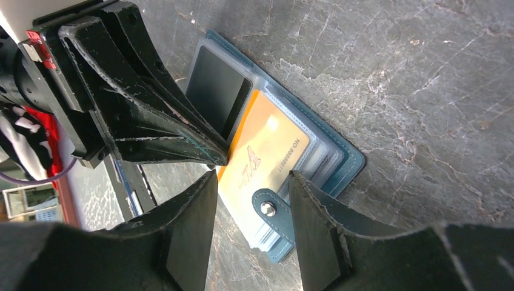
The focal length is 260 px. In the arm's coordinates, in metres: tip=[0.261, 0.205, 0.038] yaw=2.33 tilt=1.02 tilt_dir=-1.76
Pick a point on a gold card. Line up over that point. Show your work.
Gold card: pixel (270, 142)
Where the gripper would land: (273, 171)
Error right in the picture ≈ -0.002 m
Error up in the picture ≈ 0.017 m
Picture right, in the arm's axes = (cos(yaw), sin(yaw)) = (cos(2.33), sin(2.33)) = (-0.688, 0.725)
Picture up, in the arm's axes = (-sin(yaw), cos(yaw)) = (-0.725, -0.688)
Move = error right · picture right + error up · picture up = -0.002 · (-0.688, 0.725) + 0.017 · (-0.725, -0.688) = (-0.011, -0.013) m
Goal = tip + move = (0.261, 0.205) + (-0.011, -0.013) = (0.250, 0.192) m
Distance to move = √((-0.011)² + (-0.013)²) = 0.017 m
Lined up already (within 0.02 m)? 0.017 < 0.02, so yes
